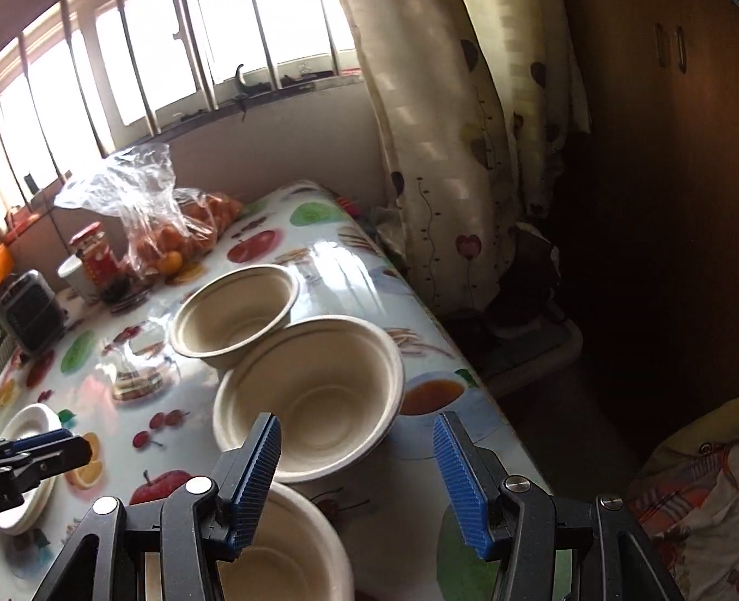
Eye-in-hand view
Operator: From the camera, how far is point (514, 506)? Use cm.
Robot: about 6.4 centimetres
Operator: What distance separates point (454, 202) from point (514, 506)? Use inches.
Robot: about 19.0 inches
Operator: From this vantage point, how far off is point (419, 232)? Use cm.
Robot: about 52.9 centimetres
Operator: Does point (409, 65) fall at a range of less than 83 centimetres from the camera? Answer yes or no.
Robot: yes
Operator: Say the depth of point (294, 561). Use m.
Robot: about 0.143 metres
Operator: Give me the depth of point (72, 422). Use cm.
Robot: about 25.7 centimetres
